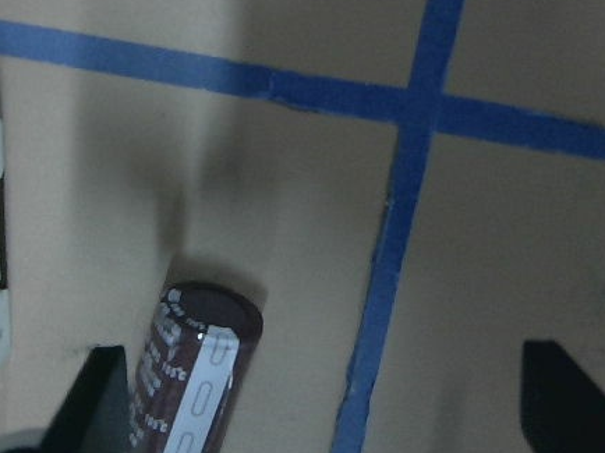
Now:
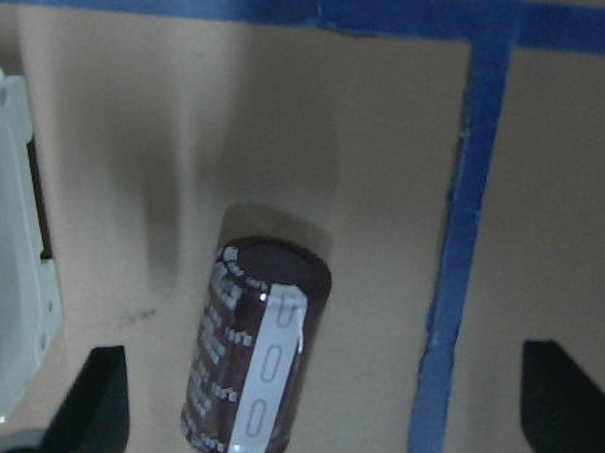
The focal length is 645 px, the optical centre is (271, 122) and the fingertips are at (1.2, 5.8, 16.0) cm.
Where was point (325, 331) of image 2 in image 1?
[254, 373]
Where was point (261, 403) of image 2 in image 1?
[189, 436]
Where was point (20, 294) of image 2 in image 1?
out of view
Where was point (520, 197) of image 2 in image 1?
[435, 262]
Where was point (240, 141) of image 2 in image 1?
[191, 194]
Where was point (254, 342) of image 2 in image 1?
[188, 377]
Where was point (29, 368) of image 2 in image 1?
out of view
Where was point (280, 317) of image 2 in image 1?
[214, 355]
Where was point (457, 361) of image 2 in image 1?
[372, 410]
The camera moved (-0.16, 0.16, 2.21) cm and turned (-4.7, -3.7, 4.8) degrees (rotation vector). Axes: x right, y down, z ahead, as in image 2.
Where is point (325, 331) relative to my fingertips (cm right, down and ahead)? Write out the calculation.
Match in image 1: (254, 373)
Lens distortion: small
Corrected for the turn = (254, 373) rotated by (4.7, 3.7, -4.8) degrees = (314, 313)
Parallax in y = 313 - 331 = -18 px
Pixels from centre = 313 - 122 = 191 px
Depth = (focal length · move down - pixels from centre · move ahead) / parallax = (645 · 0.16 - 191 · 2.21) / (-18) = (103.2 - 422.11) / (-18) = -318.91 / (-18) = 17.7 cm
Right of the camera = (x - centre x) · depth / focal length = (325 - 271) · 17.7 / 645 = 1.5 cm
Down from the camera = (y - centre y) · depth / focal length = (331 - 122) · 17.7 / 645 = 5.7 cm
Offset = (right, down, depth) - fingertips = (1.5, 5.7, 17.7) - (1.2, 5.8, 16.0) = (0.3, -0.1, 1.7) cm
Would the fingertips close on that exact spot? no
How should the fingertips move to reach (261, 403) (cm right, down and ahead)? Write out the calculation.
Match in image 1: (189, 436)
Lens distortion: small
Corrected for the turn = (189, 436) rotated by (4.7, 3.7, -4.8) degrees = (256, 375)
Parallax in y = 375 - 403 = -28 px
Pixels from centre = 375 - 122 = 253 px
Depth = (focal length · move down - pixels from centre · move ahead) / parallax = (645 · 0.16 - 253 · 2.21) / (-28) = (103.2 - 559.13) / (-28) = -455.93 / (-28) = 16.3 cm
Right of the camera = (x - centre x) · depth / focal length = (261 - 271) · 16.3 / 645 = -0.3 cm
Down from the camera = (y - centre y) · depth / focal length = (403 - 122) · 16.3 / 645 = 7.1 cm
Offset = (right, down, depth) - fingertips = (-0.3, 7.1, 16.3) - (1.2, 5.8, 16.0) = (-1.5, 1.3, 0.3) cm
Would the fingertips close on that exact spot? maybe
